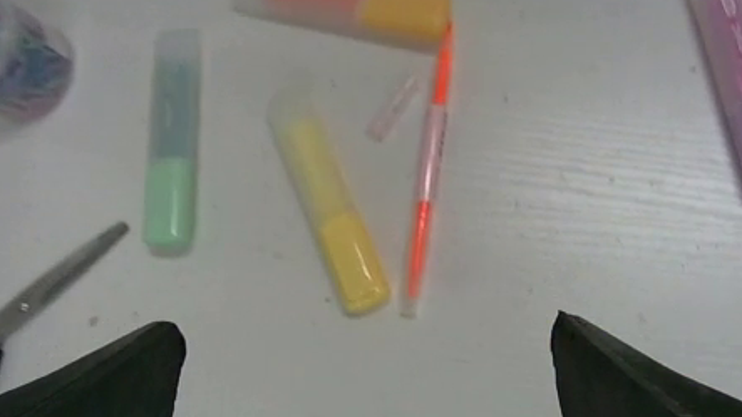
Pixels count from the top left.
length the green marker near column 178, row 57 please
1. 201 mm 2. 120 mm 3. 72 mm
2

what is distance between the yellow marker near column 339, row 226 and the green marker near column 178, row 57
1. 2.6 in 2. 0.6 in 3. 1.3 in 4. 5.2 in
4

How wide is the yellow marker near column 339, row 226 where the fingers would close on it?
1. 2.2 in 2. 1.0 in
2

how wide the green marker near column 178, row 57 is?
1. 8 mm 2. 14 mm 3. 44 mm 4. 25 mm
4

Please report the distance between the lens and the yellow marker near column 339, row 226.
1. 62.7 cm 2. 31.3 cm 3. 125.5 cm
2

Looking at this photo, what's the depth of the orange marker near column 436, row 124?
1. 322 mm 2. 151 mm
1

